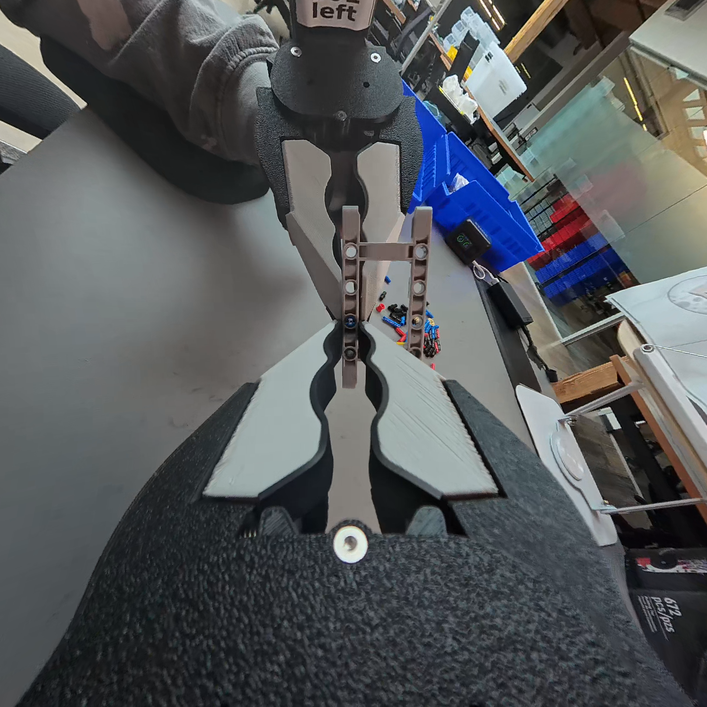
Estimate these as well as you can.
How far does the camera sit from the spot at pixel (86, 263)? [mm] ~181 mm
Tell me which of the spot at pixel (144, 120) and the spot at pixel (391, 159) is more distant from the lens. the spot at pixel (144, 120)
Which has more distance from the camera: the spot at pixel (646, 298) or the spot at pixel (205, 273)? the spot at pixel (646, 298)
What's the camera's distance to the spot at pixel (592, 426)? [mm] ~2924 mm
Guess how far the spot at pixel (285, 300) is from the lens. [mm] ~267 mm
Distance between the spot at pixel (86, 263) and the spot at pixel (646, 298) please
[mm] ~645 mm
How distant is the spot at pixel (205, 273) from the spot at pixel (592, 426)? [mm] ~3736 mm
